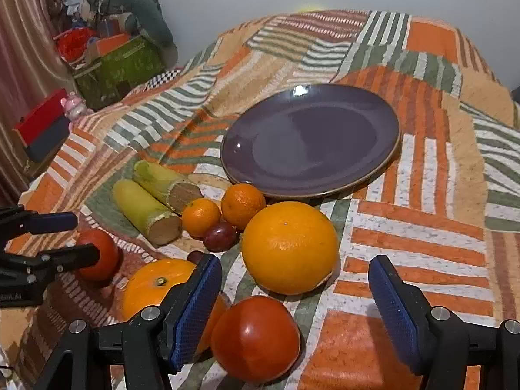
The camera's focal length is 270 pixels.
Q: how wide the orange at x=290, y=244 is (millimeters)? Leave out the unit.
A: 59
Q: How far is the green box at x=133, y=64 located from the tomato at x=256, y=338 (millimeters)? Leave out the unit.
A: 1626
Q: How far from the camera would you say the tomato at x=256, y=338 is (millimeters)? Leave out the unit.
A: 116
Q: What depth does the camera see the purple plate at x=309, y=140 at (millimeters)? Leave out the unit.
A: 283
